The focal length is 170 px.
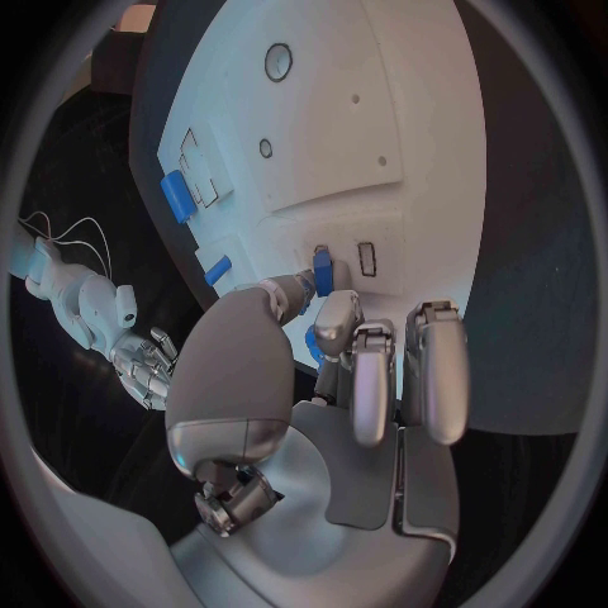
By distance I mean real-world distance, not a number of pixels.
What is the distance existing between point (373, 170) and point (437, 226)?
49mm

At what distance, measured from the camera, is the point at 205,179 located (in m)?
0.142

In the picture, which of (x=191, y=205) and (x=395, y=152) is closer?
(x=395, y=152)

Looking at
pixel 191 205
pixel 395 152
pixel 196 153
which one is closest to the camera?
pixel 395 152

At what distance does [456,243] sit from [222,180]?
202 mm

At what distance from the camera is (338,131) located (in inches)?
3.10

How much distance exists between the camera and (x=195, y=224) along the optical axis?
239mm

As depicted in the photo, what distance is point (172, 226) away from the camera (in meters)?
0.301

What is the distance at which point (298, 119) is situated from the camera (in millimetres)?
85

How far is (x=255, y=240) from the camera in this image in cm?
18.3

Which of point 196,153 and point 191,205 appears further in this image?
point 191,205

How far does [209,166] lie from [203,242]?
0.490ft

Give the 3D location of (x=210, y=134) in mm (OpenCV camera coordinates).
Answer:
(-96, -137, 123)

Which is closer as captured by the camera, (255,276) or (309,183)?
(309,183)

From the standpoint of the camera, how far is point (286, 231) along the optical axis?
0.485 feet

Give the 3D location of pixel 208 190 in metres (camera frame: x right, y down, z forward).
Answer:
(-0.103, -0.097, 0.147)

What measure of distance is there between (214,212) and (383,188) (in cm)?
19.9

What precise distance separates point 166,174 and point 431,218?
1.195ft

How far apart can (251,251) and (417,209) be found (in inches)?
6.86

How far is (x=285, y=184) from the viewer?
117 millimetres

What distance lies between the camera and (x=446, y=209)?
0.076 metres

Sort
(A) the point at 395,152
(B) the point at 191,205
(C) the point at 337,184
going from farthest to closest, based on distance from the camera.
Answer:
(B) the point at 191,205, (C) the point at 337,184, (A) the point at 395,152

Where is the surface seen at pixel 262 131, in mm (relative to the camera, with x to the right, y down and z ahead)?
(-32, -103, 99)
